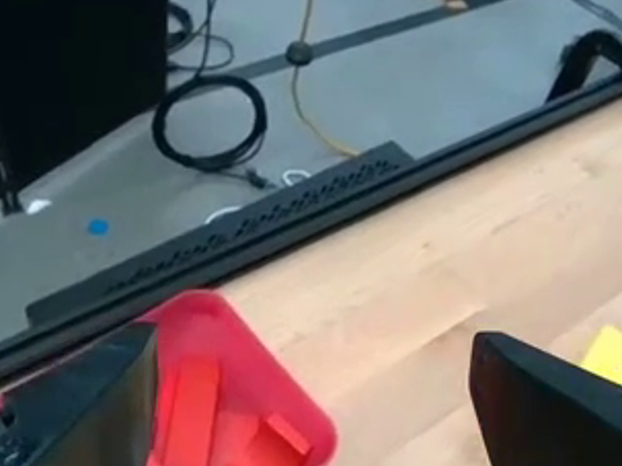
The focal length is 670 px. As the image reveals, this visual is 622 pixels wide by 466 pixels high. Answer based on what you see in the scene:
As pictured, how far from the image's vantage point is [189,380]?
37.6cm

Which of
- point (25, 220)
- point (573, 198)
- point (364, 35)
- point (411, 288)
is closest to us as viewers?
point (411, 288)

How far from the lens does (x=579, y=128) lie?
0.662 meters

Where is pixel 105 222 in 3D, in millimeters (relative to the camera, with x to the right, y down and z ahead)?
(-495, -25, 1566)

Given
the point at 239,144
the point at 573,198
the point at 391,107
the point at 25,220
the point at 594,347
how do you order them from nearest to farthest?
the point at 594,347 → the point at 573,198 → the point at 25,220 → the point at 239,144 → the point at 391,107

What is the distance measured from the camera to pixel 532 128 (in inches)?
24.83

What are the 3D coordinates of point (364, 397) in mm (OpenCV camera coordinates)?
(33, 106, 431)

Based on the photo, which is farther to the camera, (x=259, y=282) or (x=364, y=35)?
(x=364, y=35)

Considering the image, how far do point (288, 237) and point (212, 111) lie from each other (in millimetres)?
1429

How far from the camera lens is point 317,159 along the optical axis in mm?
1798

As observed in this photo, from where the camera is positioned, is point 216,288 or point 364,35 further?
point 364,35

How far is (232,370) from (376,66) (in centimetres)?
186.2

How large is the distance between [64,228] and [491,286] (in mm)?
1255

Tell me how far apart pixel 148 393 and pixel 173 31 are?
2114 mm

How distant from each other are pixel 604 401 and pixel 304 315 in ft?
1.275

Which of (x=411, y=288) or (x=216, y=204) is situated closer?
(x=411, y=288)

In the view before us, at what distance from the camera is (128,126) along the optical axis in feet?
5.887

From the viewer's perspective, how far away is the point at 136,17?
155.1 cm

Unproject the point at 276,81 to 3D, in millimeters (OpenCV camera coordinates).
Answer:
(-110, -455, 2006)

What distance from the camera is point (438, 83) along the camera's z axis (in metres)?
2.111

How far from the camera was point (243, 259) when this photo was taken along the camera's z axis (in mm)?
476

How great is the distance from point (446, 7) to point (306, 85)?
74.3 cm

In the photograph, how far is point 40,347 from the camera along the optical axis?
39.4 centimetres
